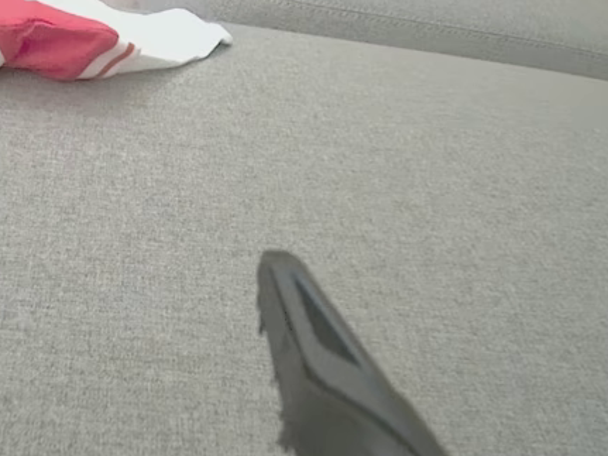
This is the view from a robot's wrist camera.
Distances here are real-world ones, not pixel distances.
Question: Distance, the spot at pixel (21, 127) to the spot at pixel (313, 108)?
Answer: 15.5 cm

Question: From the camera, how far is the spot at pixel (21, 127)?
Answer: 28.4 cm

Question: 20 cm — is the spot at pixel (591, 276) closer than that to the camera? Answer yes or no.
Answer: no

